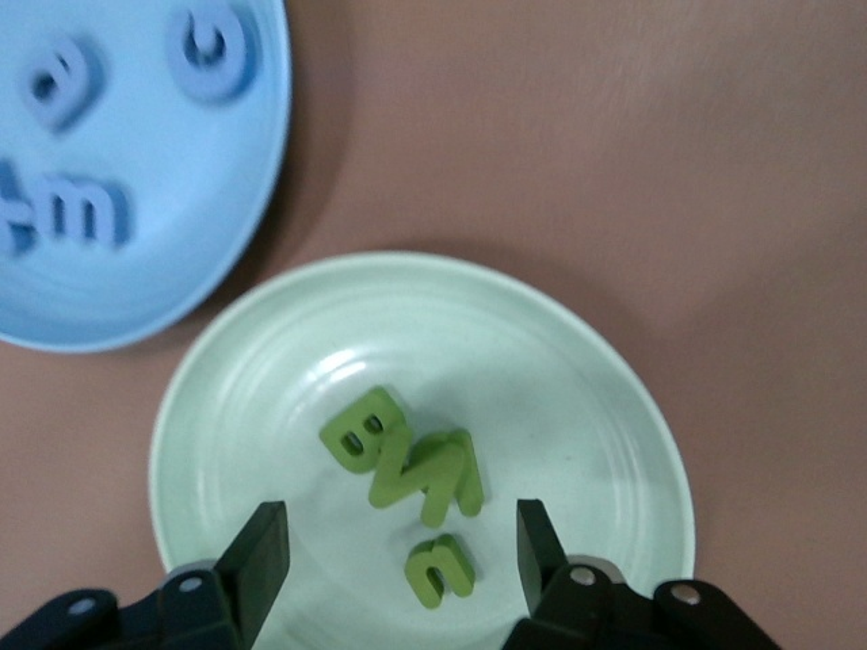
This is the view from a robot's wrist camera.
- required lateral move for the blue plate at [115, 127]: left
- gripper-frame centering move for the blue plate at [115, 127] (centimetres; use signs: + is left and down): 11.3, -13.2
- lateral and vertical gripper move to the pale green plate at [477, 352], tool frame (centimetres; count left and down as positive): -2.6, -4.7
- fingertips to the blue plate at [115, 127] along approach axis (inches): 2.1
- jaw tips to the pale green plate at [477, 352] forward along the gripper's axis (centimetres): 3.3
